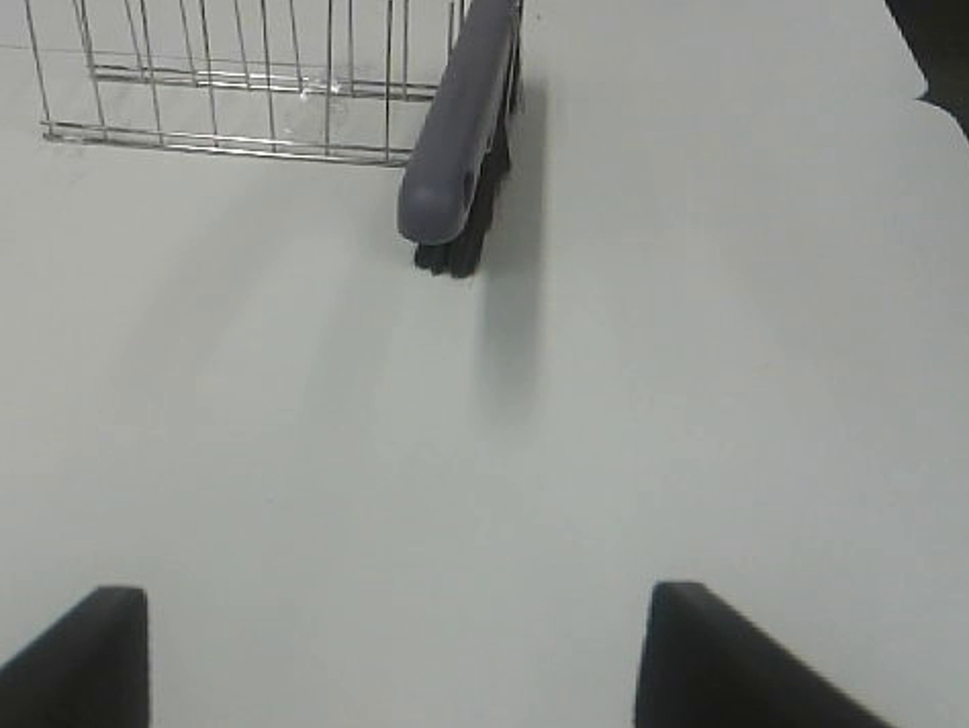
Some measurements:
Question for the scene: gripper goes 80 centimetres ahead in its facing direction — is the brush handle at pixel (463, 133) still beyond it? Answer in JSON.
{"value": false}
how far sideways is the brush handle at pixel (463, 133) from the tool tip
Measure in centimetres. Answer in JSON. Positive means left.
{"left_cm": -3.6}
